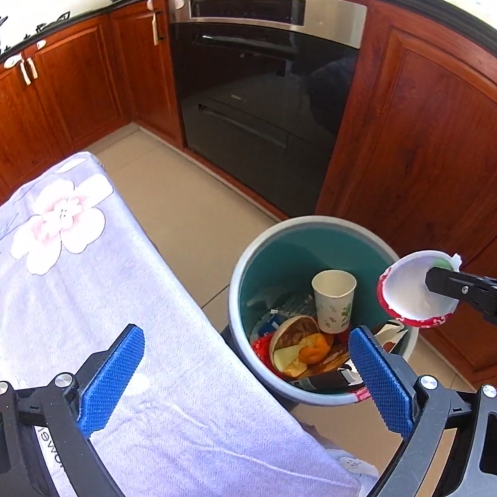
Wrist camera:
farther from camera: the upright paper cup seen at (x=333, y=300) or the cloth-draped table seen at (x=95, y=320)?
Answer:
the upright paper cup
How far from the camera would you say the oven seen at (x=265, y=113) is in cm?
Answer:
~54.7 cm
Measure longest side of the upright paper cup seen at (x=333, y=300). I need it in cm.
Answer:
~10.2 cm
